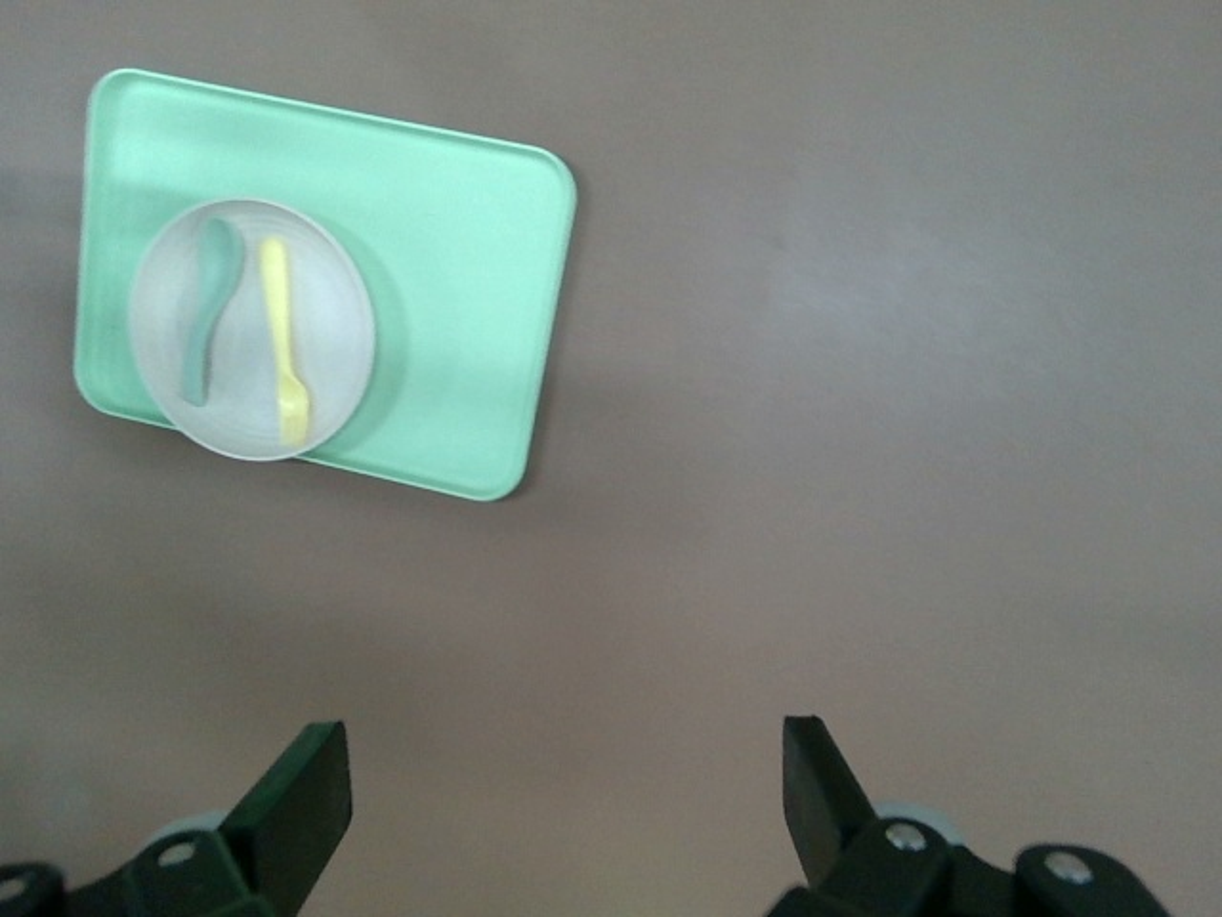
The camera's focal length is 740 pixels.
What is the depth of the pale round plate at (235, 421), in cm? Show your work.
Actual size ≈ 19.7 cm
Edge pixels: (251, 201), (251, 459)
Apparent size = 459 − 201 = 258 px
Distance = focal length × actual size / apparent size = 740 × 19.7 / 258 = 56.5 cm
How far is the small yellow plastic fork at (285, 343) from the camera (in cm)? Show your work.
Actual size ≈ 15.9 cm
Edge pixels: (272, 238), (298, 444)
Apparent size = √((298 − 272)² + (444 − 238)²) = 208 px
Distance = focal length × actual size / apparent size = 740 × 15.9 / 208 = 56.6 cm
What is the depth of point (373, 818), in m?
0.65
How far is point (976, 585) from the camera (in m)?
0.55
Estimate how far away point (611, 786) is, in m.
0.62
